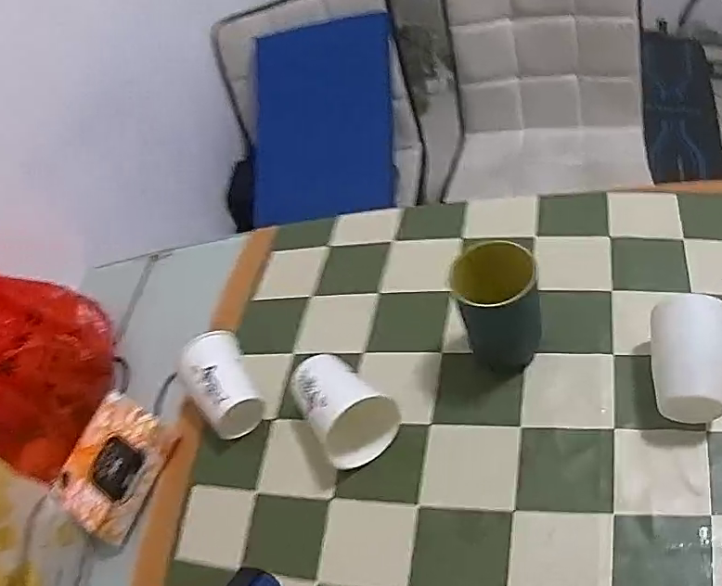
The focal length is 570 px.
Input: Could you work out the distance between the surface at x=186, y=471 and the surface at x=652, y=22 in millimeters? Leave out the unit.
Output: 2262
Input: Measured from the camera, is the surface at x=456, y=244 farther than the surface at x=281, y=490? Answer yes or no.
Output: yes
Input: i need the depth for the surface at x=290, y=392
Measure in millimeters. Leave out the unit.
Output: 573
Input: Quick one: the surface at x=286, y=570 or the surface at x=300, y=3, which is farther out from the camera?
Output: surface at x=300, y=3
